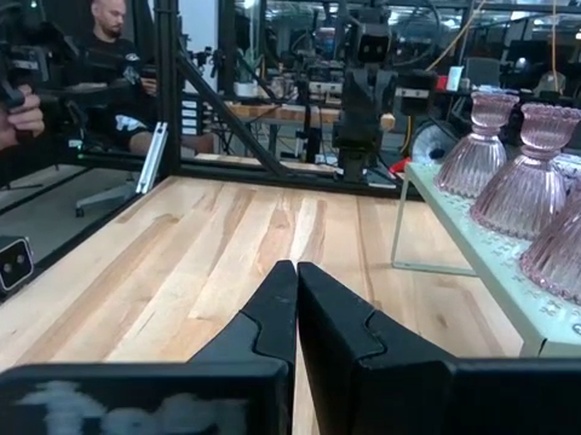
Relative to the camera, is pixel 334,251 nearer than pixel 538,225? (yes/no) no
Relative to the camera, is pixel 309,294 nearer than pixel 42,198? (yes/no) yes
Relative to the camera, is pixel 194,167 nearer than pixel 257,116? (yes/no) yes
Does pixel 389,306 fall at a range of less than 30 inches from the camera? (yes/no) yes
